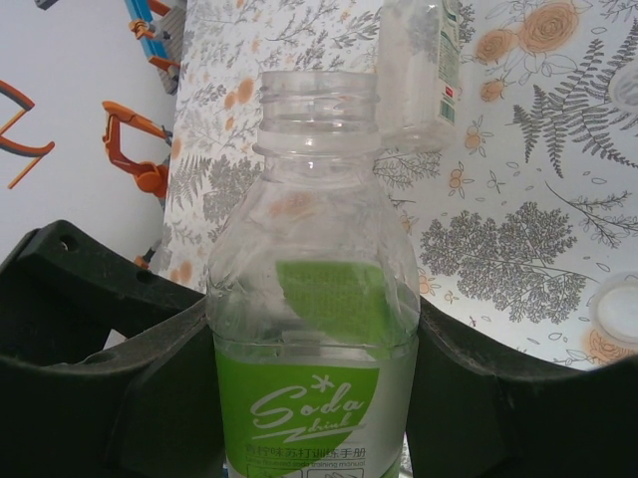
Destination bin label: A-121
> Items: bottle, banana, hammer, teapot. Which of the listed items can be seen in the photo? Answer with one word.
Bottle
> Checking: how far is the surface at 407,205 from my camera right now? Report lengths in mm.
about 371 millimetres
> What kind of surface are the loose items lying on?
A white floral-patterned cloth
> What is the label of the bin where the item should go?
Bin A-121
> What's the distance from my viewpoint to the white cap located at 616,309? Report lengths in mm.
about 253 millimetres
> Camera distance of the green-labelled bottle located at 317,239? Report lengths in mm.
about 103 millimetres
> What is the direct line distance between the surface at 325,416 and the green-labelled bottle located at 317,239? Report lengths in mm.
about 44 millimetres
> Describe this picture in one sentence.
A black gripper holds an open, clear plastic bottle with a green label above a patterned cloth, with another bottle and round caps or lids nearby.
